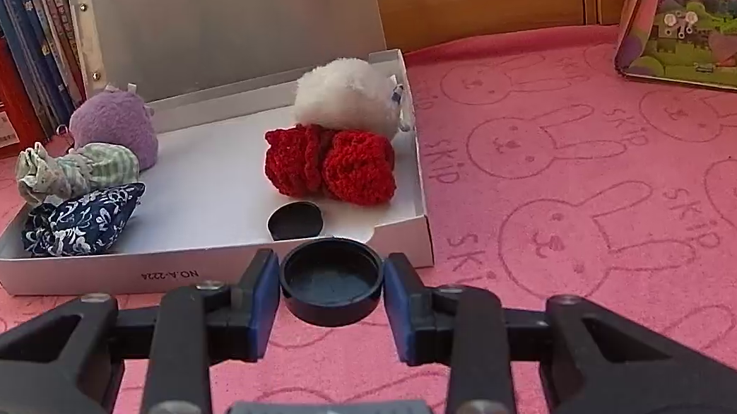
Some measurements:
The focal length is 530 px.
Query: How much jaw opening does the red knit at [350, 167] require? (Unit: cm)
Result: approximately 3.8 cm
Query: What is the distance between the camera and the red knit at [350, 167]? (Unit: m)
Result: approximately 0.304 m
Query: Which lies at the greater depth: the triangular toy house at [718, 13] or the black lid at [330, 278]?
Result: the triangular toy house
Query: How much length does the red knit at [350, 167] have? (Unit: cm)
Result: approximately 7.8 cm
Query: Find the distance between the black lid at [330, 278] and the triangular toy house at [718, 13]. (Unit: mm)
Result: approximately 365 mm
